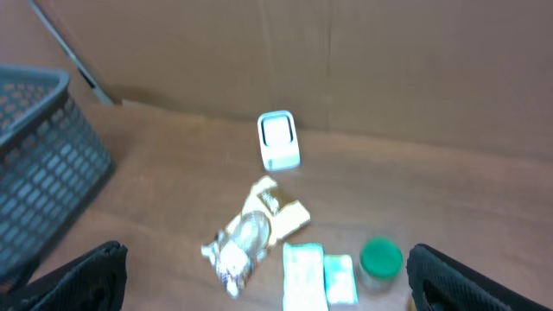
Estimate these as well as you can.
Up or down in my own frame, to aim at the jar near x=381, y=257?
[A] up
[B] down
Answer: B
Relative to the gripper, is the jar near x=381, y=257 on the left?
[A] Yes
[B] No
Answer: B
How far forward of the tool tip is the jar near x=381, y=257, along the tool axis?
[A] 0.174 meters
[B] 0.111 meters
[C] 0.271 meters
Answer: C
